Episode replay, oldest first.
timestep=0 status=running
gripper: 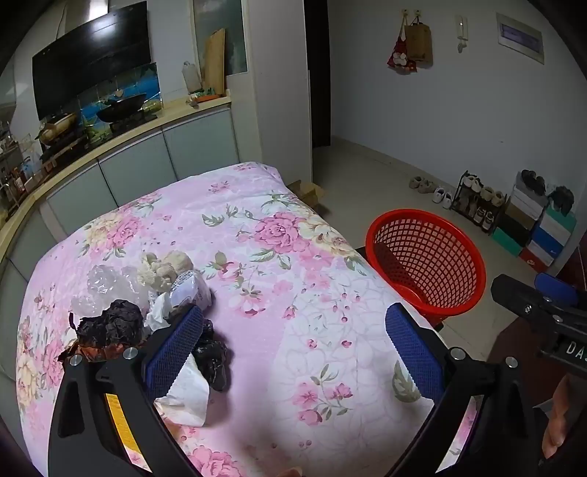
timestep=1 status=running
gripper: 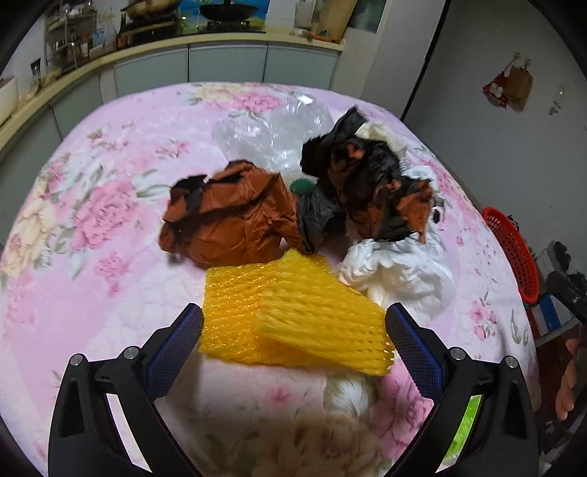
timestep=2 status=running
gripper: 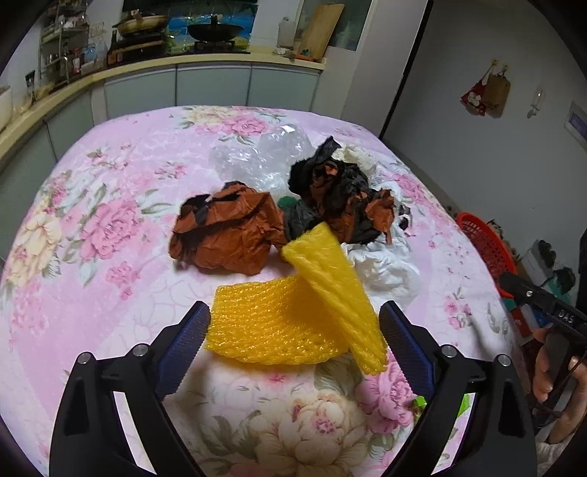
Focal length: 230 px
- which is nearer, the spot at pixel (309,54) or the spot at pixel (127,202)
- The spot at pixel (127,202).
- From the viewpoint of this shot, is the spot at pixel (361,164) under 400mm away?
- Yes.
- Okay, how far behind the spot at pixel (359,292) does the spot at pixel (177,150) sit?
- About 154mm.
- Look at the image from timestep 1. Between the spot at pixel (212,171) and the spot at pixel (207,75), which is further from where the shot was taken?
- The spot at pixel (207,75).
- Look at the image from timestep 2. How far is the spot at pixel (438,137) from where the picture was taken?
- About 1672mm.
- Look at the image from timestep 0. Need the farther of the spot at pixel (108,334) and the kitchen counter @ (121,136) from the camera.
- The kitchen counter @ (121,136).
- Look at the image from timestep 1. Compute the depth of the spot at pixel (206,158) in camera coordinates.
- About 206mm.
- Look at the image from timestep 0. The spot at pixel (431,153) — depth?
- About 1548mm.
